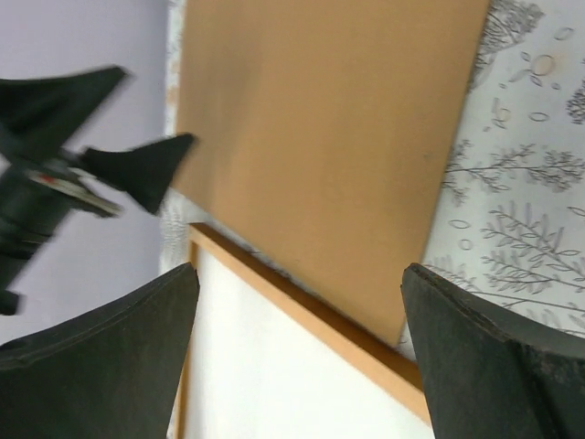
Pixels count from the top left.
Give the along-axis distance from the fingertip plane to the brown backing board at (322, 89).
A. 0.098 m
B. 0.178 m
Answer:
B. 0.178 m
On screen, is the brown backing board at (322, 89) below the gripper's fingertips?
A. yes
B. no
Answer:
B. no
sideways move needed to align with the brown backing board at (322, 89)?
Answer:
right 0.016 m
